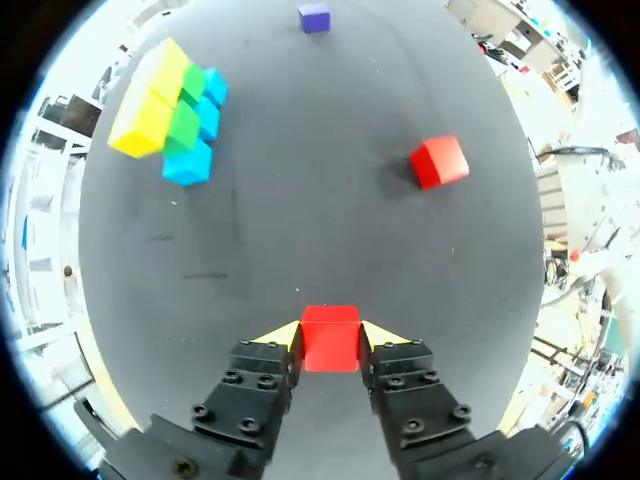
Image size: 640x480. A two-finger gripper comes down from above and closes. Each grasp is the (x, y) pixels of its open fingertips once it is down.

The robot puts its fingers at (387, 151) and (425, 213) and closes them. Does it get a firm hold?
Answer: No

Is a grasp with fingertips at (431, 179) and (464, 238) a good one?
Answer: No

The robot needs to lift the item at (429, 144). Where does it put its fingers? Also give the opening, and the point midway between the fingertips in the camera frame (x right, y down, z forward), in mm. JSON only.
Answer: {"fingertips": [[422, 138], [443, 198]], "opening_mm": 52, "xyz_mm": [81, -60, 143]}

